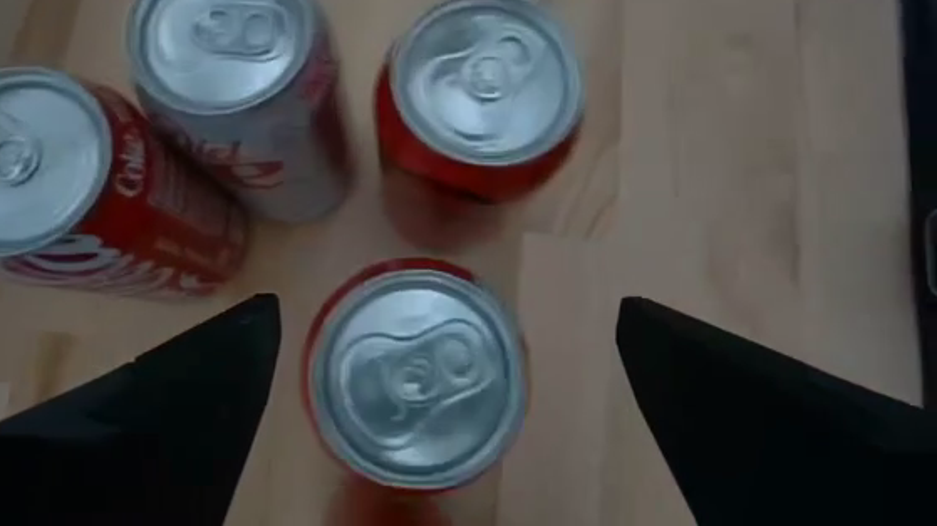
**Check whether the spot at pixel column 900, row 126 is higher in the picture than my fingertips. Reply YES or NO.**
YES.

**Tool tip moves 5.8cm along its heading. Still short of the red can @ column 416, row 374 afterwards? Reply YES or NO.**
NO

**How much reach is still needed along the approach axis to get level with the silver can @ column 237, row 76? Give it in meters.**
Estimated 0.070m.

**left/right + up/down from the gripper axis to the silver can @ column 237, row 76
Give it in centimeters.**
It's 6.0cm left and 4.3cm up.

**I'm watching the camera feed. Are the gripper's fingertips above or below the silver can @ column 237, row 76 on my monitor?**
In the image, the gripper's fingertips are below the silver can @ column 237, row 76.

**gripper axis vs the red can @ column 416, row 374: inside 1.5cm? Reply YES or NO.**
NO

